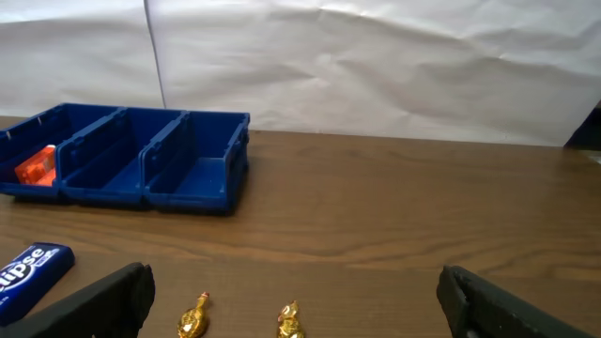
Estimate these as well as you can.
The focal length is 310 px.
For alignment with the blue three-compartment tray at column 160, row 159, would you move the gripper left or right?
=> I'd say left.
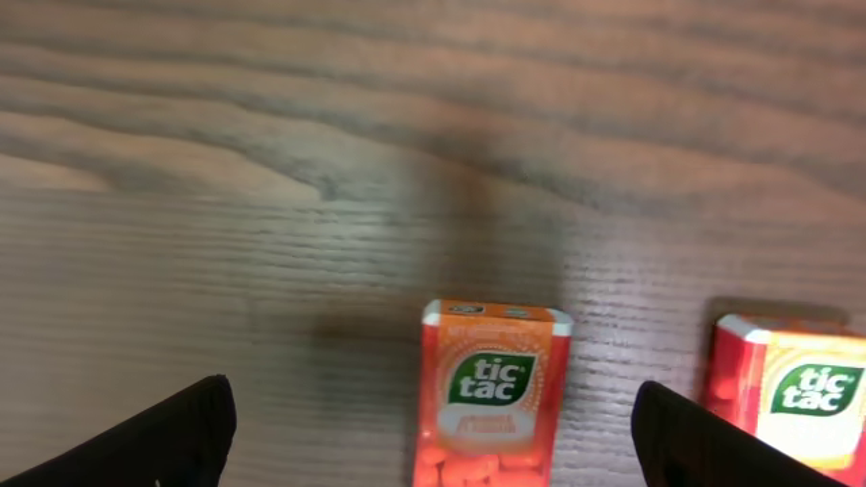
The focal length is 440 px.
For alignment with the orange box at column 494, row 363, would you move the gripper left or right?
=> I'd say right.
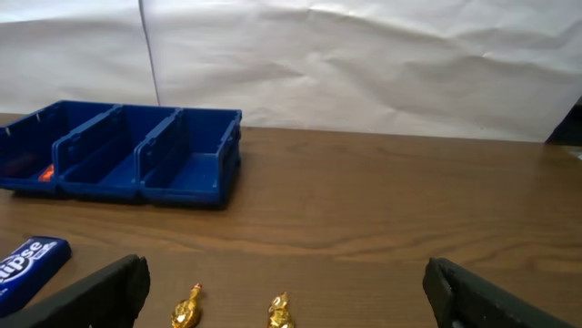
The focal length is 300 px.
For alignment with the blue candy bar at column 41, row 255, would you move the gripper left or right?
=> I'd say left.
